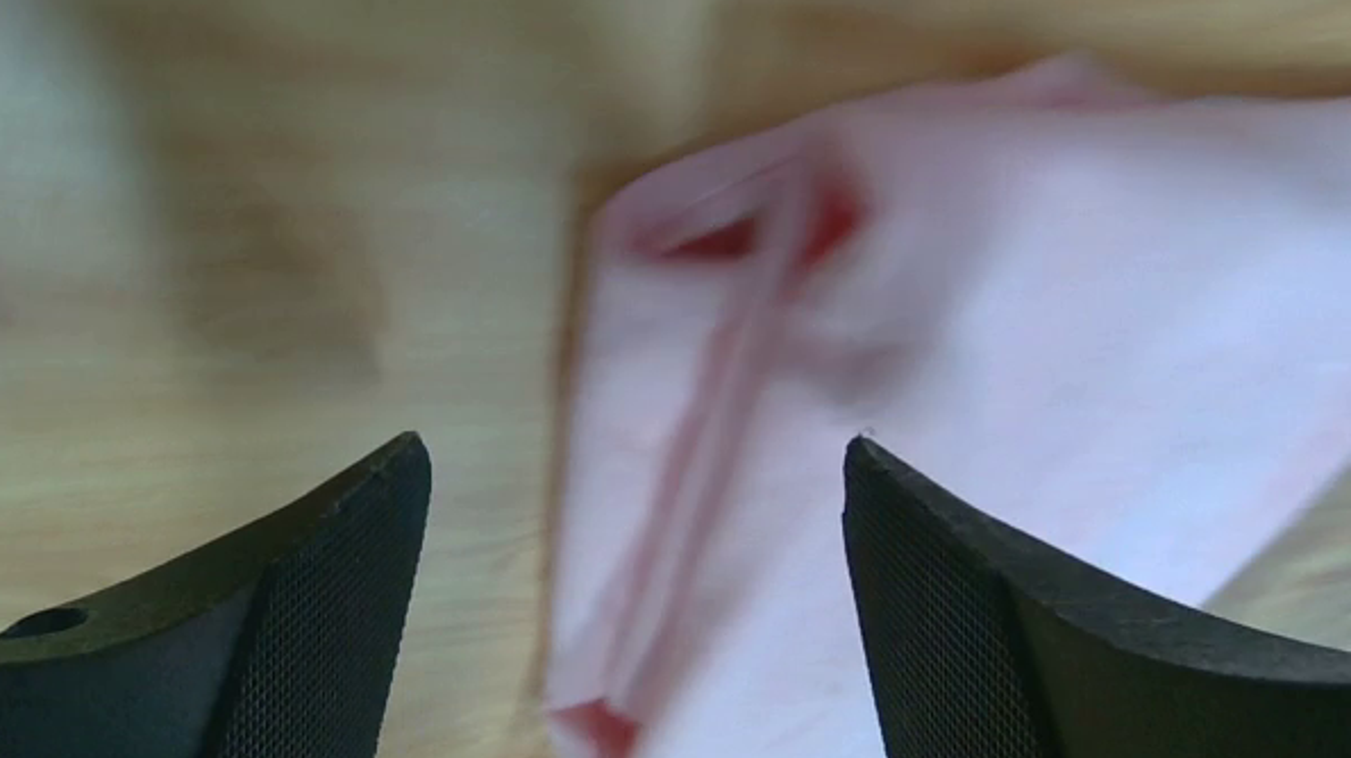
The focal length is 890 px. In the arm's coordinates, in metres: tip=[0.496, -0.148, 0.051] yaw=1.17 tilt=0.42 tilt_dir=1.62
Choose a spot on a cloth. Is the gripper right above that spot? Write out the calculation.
Cloth: at (1165, 325)
Spot straight below the gripper: (577, 348)
Gap right in the image ≈ 0.129 m
Gap up in the image ≈ -0.012 m (measured parallel to the ground, though from here the point appears above the landing spot)
Image right, in the arm's axes = (cos(yaw), sin(yaw)) = (cos(1.17), sin(1.17)) = (0.390, 0.921)
Image up, in the arm's axes = (-sin(yaw), cos(yaw)) = (-0.921, 0.390)
Move = gap right × image right + gap up × image up = 0.129 × (0.390, 0.921) + (-0.012) × (-0.921, 0.390) = (0.061, 0.114) m
New position = tip + move = (0.496, -0.148) + (0.061, 0.114) = (0.557, -0.034) m
Distance to move = √(0.061² + 0.114²) = 0.129 m
Lined up (within 0.02 m)? 0.129 ≥ 0.02, so no
